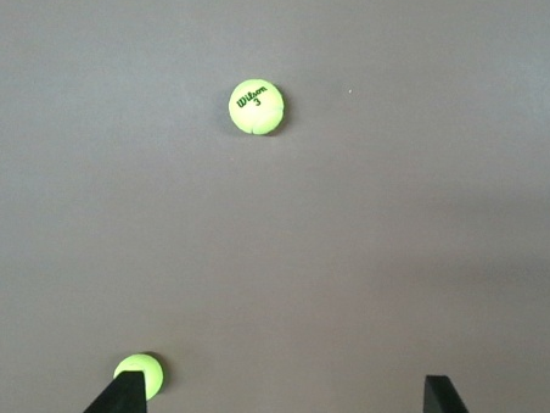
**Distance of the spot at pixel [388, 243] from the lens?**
About 651 mm

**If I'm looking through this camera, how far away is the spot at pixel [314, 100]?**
About 638 mm

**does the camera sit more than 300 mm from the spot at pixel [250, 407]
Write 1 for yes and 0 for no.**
1

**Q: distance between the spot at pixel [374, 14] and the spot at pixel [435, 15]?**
About 79 mm

